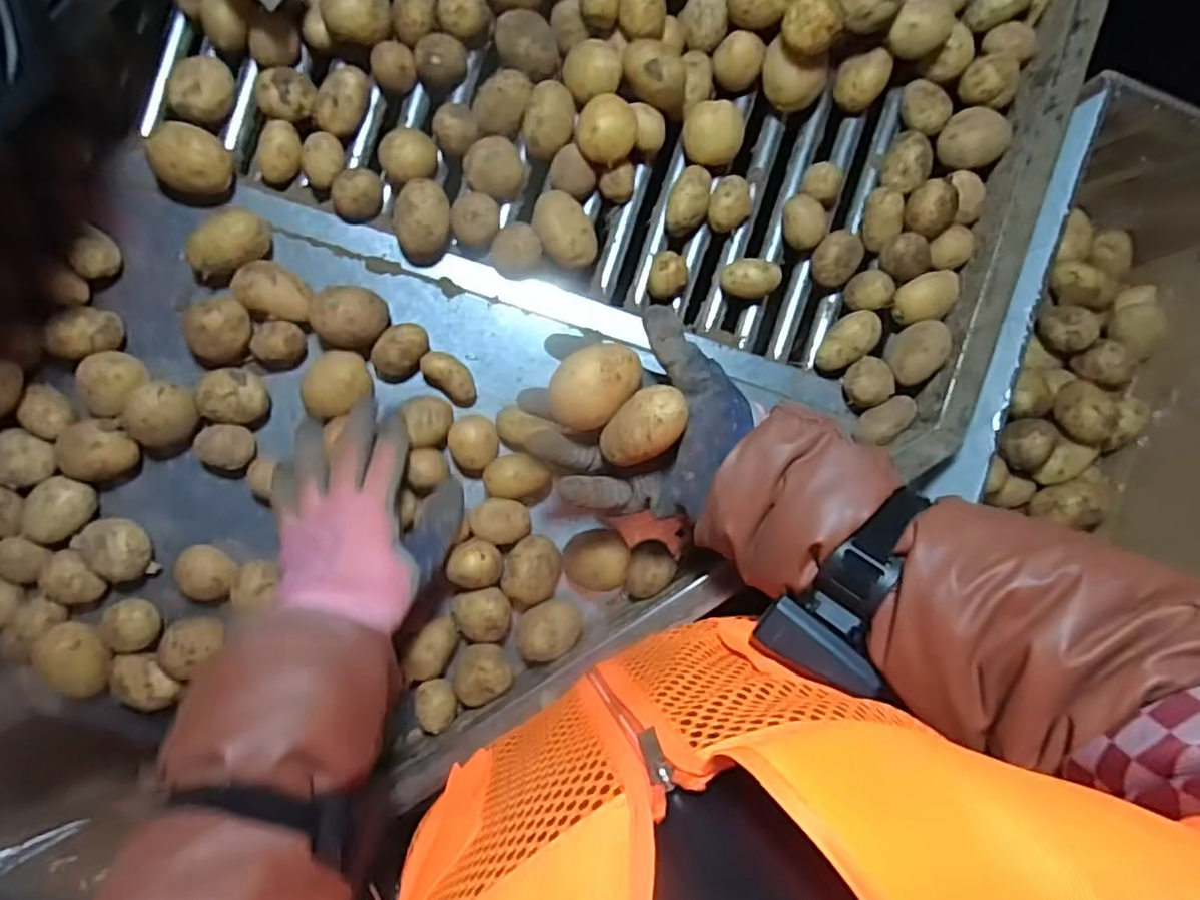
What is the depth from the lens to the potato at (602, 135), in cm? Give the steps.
Edge pixels: (606, 93), (606, 167)
Actual size across the line of sight ≈ 5.5 cm
Size in the image = 167 - 93 = 74 px
Focal length ≈ 650 px
Distance from the camera = focal length * actual size / size in the image = 650 * 5.5 / 74 = 48.3 cm
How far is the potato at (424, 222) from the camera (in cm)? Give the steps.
Edge pixels: (421, 179), (421, 266)
Actual size across the line of sight ≈ 6.6 cm
Size in the image = 266 - 179 = 87 px
Distance from the camera = focal length * actual size / size in the image = 650 * 6.6 / 87 = 49.3 cm
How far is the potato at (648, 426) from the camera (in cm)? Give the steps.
Edge pixels: (607, 463), (681, 393)
Actual size across the line of sight ≈ 6.1 cm
Size in the image = sqrt((681 - 607)^2 + (463 - 393)^2) = 102 px
Distance from the camera = focal length * actual size / size in the image = 650 * 6.1 / 102 = 38.9 cm
